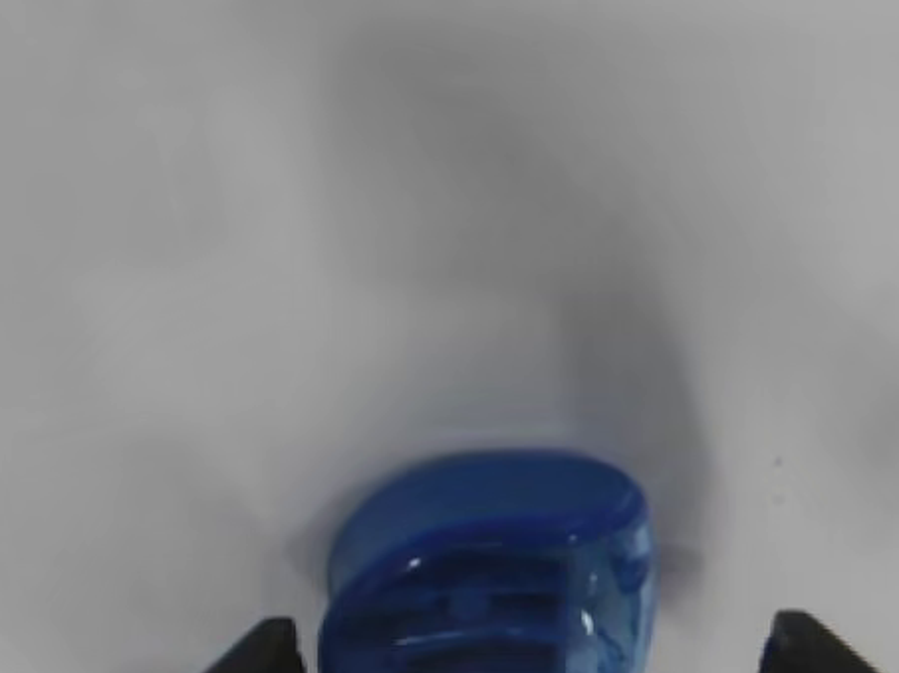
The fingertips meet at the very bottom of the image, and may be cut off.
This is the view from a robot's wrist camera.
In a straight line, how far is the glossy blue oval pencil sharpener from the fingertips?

It's 0.010 m.

